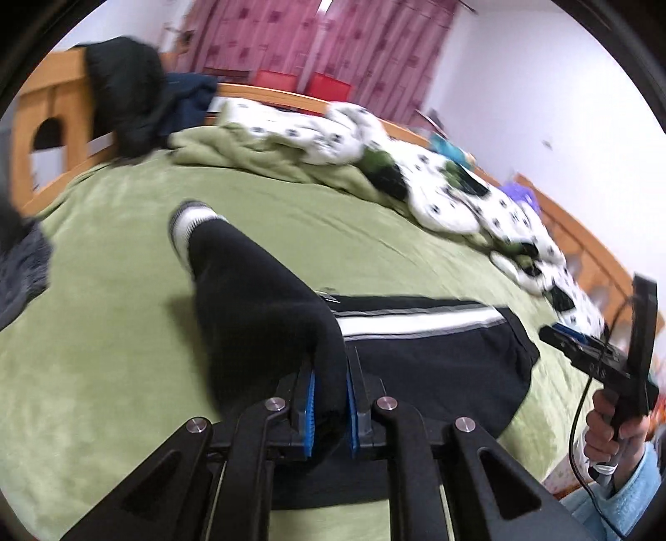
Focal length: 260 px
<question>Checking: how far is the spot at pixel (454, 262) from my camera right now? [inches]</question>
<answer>25.8 inches</answer>
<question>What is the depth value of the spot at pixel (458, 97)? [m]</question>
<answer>1.699 metres</answer>
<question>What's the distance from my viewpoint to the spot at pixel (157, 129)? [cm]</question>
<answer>56.4 centimetres</answer>
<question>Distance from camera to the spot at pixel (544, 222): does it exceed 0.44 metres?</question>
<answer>Yes</answer>
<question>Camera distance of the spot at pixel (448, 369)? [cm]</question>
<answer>31.5 centimetres</answer>
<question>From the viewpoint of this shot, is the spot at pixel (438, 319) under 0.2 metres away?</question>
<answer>No</answer>
